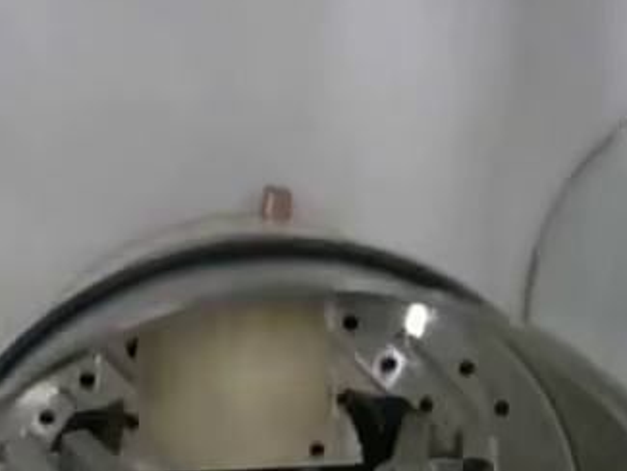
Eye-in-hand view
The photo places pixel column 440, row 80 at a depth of 42.7 centimeters.
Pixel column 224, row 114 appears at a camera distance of 39.3 centimeters.
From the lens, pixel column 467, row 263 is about 44.7 centimeters away.
